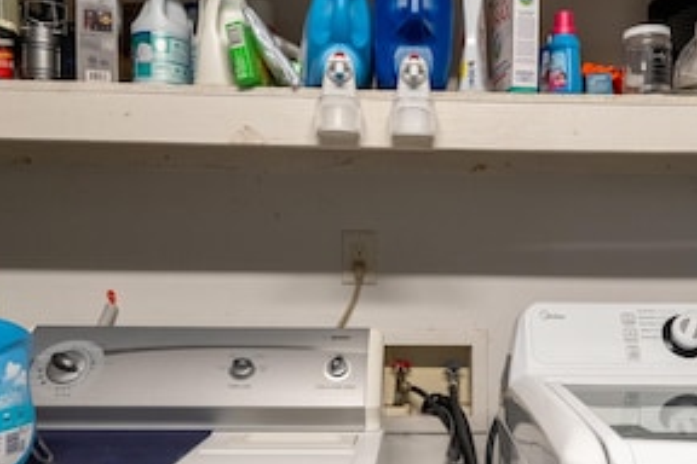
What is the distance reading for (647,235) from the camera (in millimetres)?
1570

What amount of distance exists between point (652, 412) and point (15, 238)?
1362 mm

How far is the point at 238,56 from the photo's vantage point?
126 cm

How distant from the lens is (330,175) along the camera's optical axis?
5.35ft

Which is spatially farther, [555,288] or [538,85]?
[555,288]

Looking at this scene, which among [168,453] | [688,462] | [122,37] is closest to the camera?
[688,462]

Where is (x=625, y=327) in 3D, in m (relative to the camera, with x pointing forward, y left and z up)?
(1.35, -0.54, -0.19)

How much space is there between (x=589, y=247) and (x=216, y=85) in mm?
853

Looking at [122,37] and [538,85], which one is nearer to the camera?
[538,85]

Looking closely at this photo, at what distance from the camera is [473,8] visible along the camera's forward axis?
1.29 m

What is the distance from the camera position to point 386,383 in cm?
157

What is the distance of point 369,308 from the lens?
5.27 ft

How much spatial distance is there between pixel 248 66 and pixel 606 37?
0.82 meters

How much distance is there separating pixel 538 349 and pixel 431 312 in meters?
0.30

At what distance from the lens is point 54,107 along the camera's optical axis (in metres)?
1.26

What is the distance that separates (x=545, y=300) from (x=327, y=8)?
760mm

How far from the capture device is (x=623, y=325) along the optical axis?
4.45 ft

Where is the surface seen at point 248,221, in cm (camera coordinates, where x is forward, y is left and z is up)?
(165, 21, 2)

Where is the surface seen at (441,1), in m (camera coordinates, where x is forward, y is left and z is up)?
(1.29, -0.17, 0.39)

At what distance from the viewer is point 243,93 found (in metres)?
1.24

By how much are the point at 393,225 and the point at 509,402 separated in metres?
0.50

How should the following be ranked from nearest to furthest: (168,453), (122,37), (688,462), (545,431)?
(688,462)
(545,431)
(168,453)
(122,37)

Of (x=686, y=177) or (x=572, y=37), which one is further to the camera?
(x=686, y=177)
